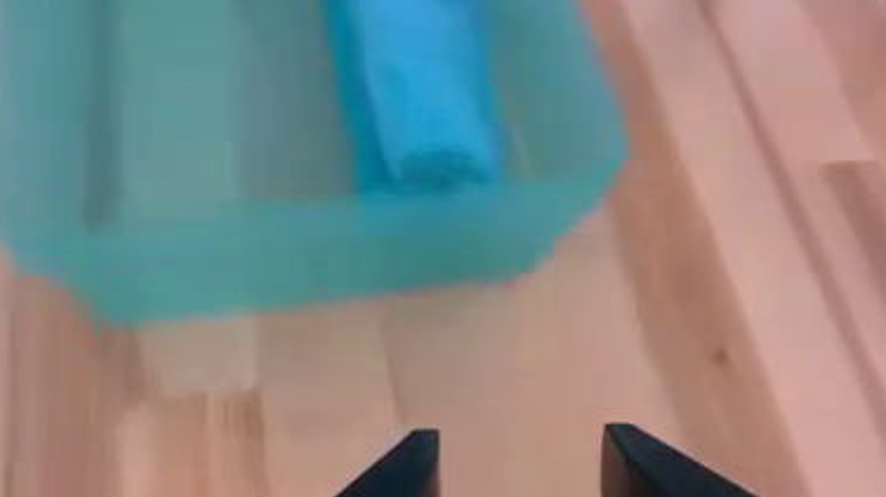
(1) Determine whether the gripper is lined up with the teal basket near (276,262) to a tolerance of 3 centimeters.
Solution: no
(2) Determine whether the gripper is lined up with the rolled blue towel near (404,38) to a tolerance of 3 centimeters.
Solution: no
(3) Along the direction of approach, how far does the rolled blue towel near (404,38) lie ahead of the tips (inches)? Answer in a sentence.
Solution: Ignoring sideways offset, the rolled blue towel near (404,38) is ahead of the fingertips along the gripper's axis by 8 inches.
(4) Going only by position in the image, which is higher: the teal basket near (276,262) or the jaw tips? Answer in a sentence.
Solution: The teal basket near (276,262) is higher in the image.
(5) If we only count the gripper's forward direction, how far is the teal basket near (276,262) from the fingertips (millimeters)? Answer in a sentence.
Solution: The axial distance from the jaws to the teal basket near (276,262) is 136 millimeters.
